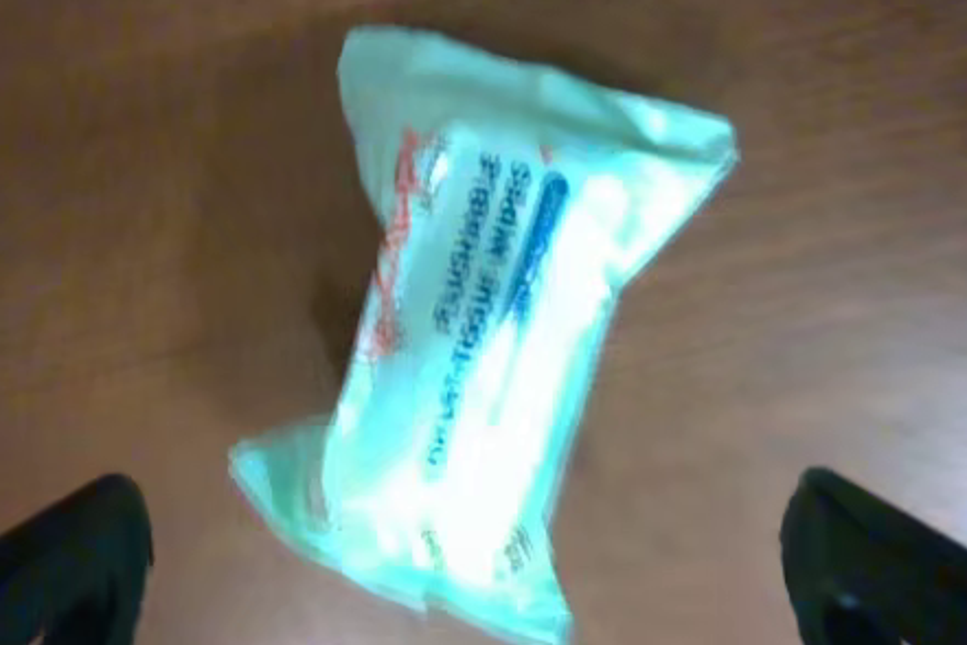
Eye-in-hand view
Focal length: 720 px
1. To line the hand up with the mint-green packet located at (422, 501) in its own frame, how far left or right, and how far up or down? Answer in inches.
To line the gripper up with the mint-green packet located at (422, 501) in its own frame, it should move 0.5 inches to the left and 1.3 inches down.
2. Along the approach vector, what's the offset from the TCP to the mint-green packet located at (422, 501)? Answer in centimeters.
The approach-axis offset between the TCP and the mint-green packet located at (422, 501) is 3.4 centimeters.
